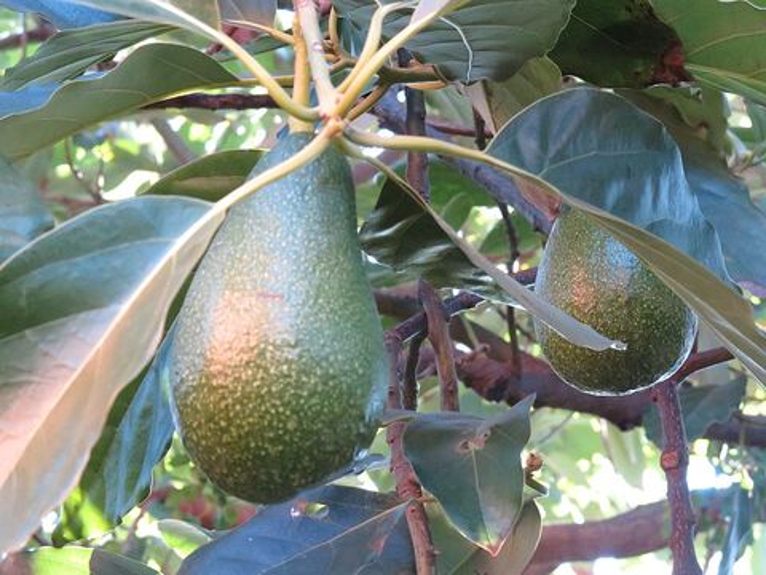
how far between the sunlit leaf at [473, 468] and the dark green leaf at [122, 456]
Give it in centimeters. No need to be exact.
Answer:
Going straight from the sunlit leaf at [473, 468] to the dark green leaf at [122, 456] covers 15 centimeters.
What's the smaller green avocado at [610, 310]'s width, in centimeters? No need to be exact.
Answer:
The width across the smaller green avocado at [610, 310] works out to 8 centimeters.
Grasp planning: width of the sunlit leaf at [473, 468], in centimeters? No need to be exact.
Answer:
Edge to edge, the sunlit leaf at [473, 468] spans 6 centimeters.
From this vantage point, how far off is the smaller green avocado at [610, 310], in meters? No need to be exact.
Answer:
The z-distance from the camera to the smaller green avocado at [610, 310] is 0.73 meters.
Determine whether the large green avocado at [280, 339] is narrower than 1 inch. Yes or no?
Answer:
No
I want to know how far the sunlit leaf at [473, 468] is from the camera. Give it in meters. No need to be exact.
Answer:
Looking through the camera, the sunlit leaf at [473, 468] is about 0.71 meters away.
